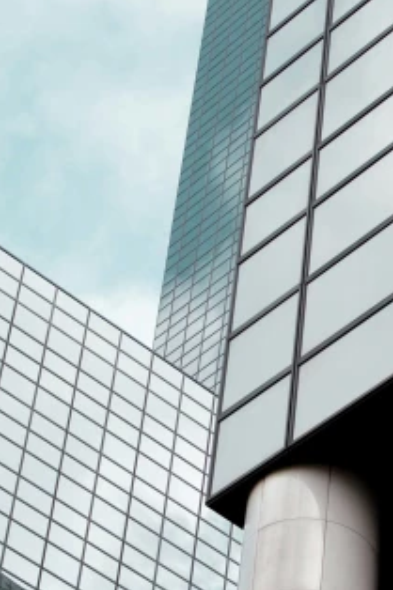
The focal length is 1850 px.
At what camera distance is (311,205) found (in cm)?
2673

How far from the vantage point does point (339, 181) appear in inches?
1041

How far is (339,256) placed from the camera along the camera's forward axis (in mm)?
25203

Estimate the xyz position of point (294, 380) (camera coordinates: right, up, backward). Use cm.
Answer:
(129, -113, -2444)

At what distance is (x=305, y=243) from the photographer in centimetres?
2620

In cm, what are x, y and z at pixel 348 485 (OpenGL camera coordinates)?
(196, -245, -2364)

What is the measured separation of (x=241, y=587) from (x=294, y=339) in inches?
143

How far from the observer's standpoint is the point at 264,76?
101 feet

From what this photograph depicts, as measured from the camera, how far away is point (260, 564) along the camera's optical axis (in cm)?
2297

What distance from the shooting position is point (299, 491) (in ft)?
77.1

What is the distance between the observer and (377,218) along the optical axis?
24.9 metres

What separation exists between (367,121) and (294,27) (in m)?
4.67

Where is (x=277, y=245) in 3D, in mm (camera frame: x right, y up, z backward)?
(1175, 721, -26952)

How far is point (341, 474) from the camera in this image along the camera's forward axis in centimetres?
2371
